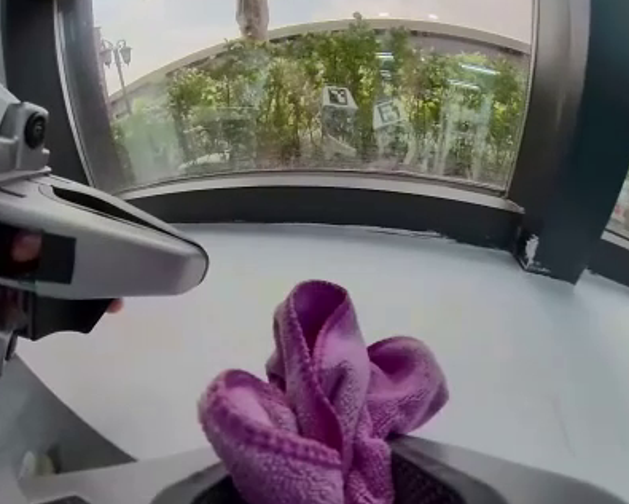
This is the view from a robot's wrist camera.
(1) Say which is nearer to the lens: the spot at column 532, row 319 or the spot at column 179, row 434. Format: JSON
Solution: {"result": "spot at column 179, row 434"}
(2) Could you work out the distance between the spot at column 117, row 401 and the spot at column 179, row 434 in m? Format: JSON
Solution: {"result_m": 0.07}
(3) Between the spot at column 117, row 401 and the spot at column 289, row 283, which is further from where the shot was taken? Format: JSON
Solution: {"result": "spot at column 289, row 283"}
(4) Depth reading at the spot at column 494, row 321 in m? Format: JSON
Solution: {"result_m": 0.16}
